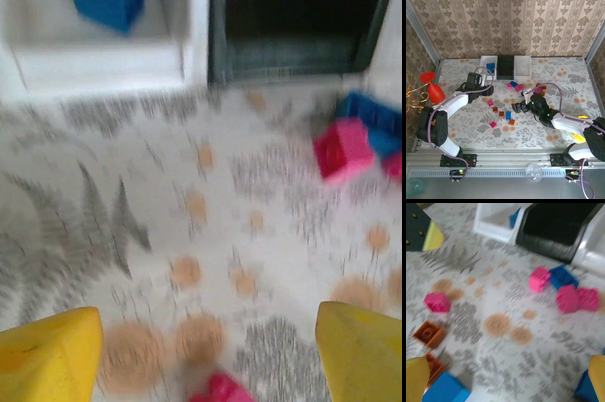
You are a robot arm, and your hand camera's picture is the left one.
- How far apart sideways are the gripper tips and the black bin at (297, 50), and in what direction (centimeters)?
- right 6.0 centimetres
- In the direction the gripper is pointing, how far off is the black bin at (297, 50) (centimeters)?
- 16.6 centimetres
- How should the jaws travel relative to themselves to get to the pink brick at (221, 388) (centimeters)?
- right 0.8 centimetres, down 10.2 centimetres, forward 4.8 centimetres
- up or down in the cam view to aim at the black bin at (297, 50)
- up
